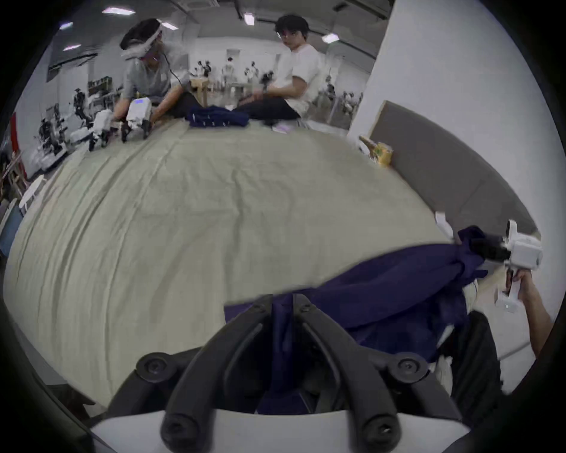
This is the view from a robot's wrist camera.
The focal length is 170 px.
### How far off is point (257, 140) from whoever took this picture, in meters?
0.616 metres

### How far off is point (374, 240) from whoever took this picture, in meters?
0.374 metres

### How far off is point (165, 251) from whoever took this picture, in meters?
0.244 metres

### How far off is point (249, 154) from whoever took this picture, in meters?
0.516 metres

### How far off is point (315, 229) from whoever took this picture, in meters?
0.354 metres

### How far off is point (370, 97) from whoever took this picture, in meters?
1.044 metres

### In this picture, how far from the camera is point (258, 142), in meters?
0.604 metres

